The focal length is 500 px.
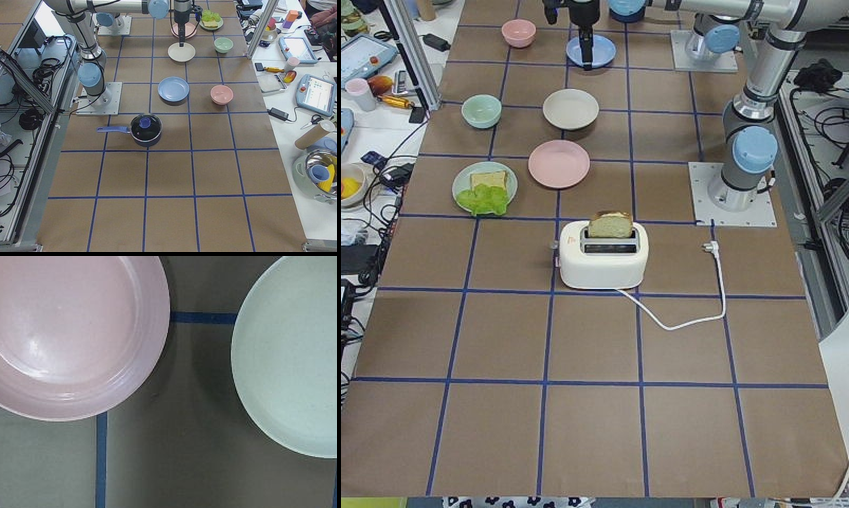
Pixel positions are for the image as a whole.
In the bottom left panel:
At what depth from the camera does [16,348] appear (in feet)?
1.536

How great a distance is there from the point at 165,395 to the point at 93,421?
7.4cm

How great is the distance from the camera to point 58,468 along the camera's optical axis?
48.9 cm

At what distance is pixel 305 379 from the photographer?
1.596 feet

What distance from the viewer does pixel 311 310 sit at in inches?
18.82

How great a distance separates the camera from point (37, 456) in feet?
1.596

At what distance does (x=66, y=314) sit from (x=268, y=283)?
0.185 metres

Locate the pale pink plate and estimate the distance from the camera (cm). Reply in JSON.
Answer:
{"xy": [53, 303], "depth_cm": 46.5}

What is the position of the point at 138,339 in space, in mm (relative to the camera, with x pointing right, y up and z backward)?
(-28, 39, -470)

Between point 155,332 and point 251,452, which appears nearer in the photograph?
point 155,332

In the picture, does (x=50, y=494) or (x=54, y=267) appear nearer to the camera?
(x=54, y=267)

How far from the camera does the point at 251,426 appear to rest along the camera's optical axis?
0.496m

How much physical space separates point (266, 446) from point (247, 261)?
7.03 inches

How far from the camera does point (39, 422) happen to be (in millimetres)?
482

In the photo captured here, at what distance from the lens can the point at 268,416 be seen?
1.582ft

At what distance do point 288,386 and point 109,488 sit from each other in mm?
203

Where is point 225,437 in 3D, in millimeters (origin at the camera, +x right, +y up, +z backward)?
(56, -55, -496)
